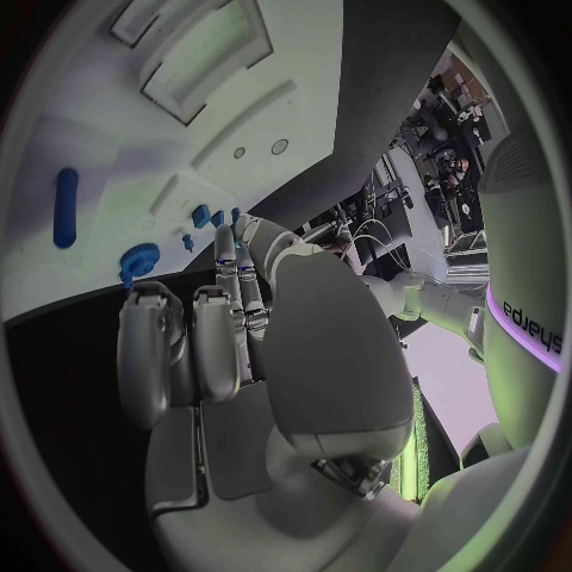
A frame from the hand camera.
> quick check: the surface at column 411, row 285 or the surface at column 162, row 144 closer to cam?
the surface at column 162, row 144
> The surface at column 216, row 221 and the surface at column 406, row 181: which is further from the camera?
the surface at column 406, row 181
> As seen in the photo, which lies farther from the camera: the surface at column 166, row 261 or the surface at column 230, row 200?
the surface at column 166, row 261
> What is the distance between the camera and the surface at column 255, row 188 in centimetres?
about 23.2 centimeters
